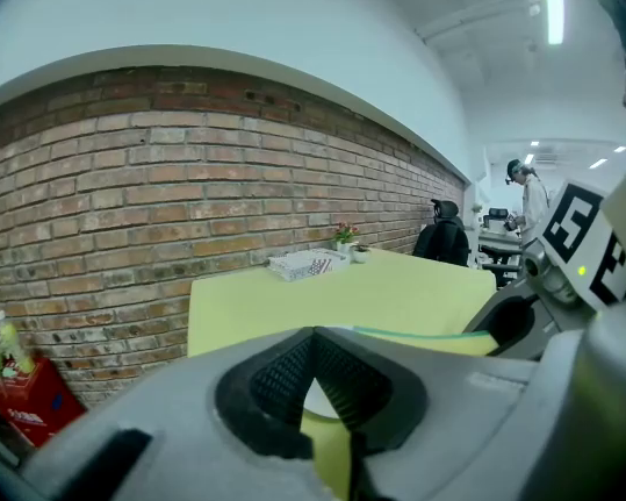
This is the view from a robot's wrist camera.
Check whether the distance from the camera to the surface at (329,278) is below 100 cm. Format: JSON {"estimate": true}
